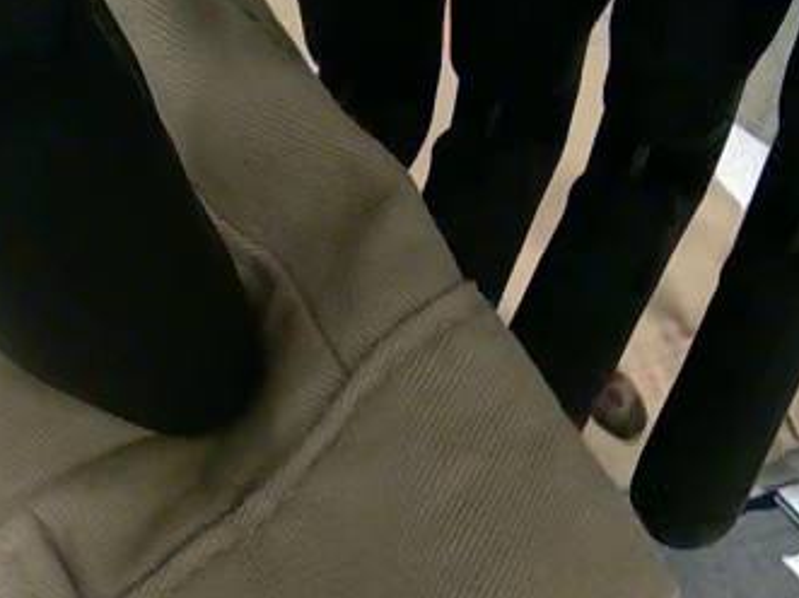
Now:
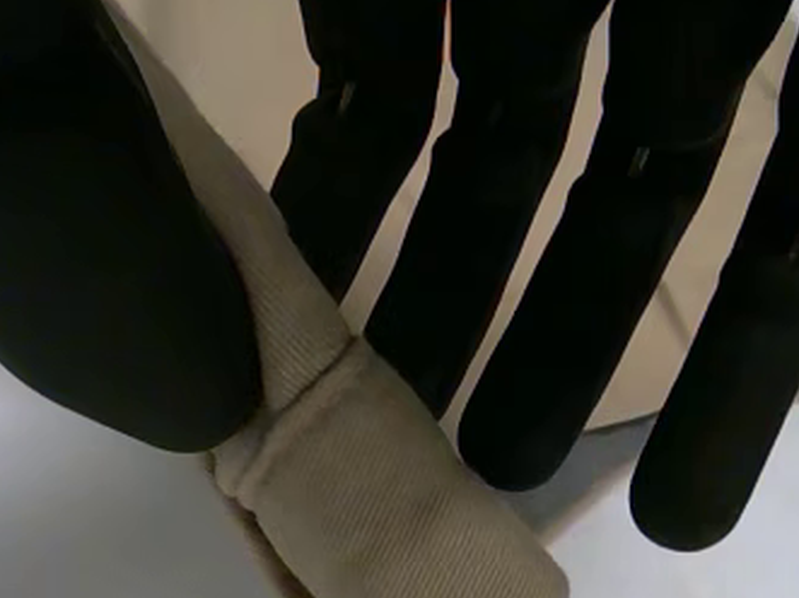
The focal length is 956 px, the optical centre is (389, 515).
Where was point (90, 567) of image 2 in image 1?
out of view
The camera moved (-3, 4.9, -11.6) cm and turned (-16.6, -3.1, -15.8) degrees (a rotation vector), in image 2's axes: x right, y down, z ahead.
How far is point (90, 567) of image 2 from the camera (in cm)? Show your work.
Match in image 1: out of view, so can't triangulate
Depth by eye ≈ 19.1 cm
